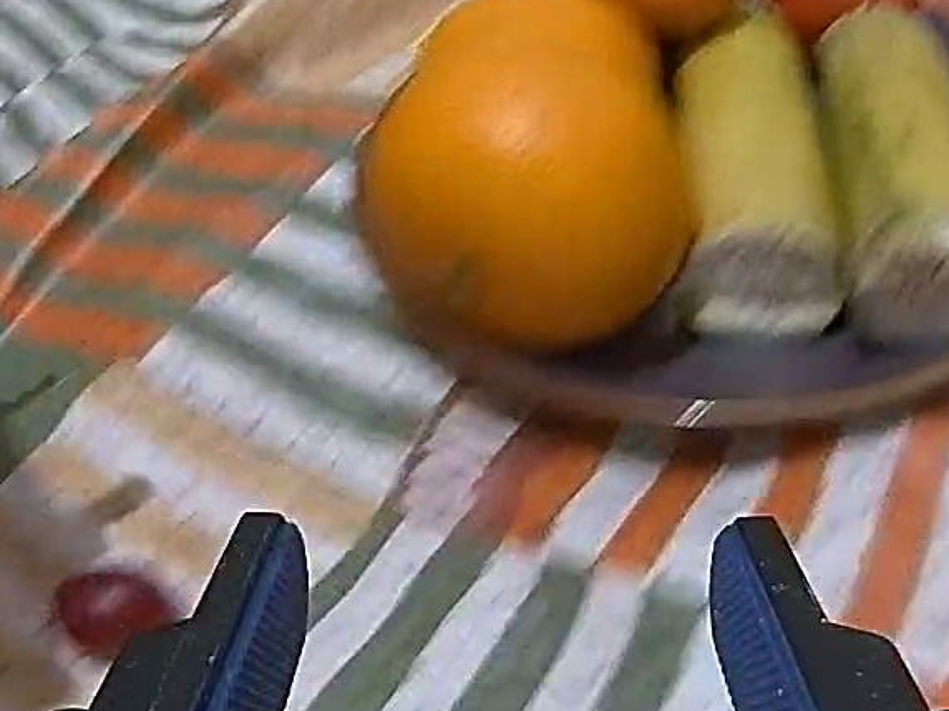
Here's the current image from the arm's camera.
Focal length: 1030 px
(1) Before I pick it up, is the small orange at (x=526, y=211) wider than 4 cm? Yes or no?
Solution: yes
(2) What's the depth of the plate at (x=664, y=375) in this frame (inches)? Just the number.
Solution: 8.4
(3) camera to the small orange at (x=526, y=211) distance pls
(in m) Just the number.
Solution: 0.188
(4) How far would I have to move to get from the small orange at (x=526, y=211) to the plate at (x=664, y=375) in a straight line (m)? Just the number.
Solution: 0.050
